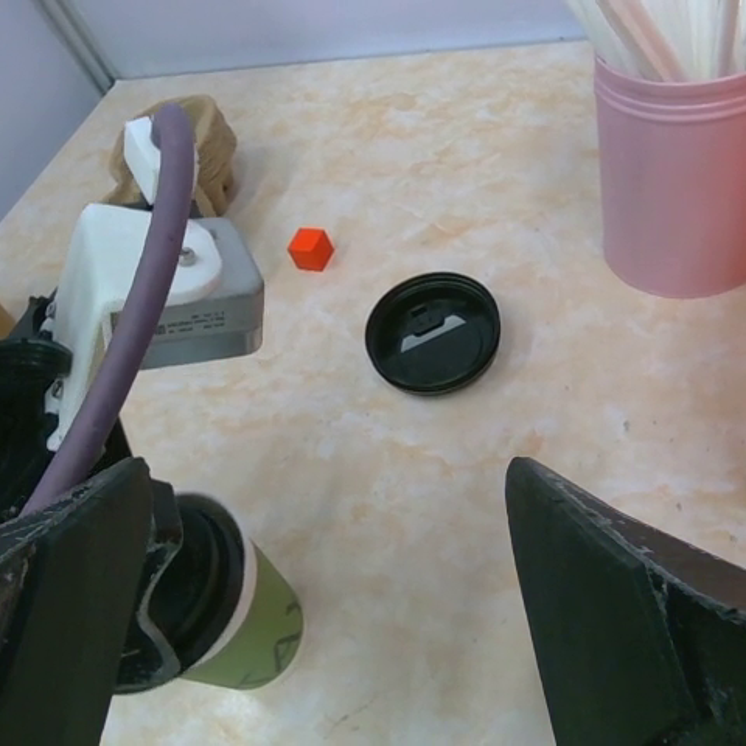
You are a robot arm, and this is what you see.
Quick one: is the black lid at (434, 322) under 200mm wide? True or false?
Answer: true
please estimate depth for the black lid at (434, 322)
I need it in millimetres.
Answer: About 474mm from the camera.
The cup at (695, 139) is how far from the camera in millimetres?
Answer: Close to 343mm.
